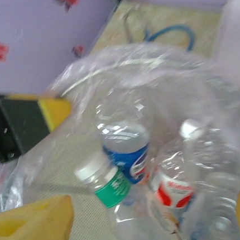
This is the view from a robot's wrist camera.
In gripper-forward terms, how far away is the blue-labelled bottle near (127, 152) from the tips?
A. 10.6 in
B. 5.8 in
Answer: B
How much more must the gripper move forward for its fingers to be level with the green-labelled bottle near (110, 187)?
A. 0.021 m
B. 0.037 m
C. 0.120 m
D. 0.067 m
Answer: C
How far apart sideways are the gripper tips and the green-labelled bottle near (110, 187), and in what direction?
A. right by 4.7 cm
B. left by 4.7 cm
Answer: B
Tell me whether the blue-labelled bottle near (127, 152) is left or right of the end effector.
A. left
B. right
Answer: A
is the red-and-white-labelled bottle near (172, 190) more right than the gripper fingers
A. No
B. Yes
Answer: B
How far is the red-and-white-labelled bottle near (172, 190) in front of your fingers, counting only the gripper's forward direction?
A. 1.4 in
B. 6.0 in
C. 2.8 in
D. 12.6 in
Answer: B
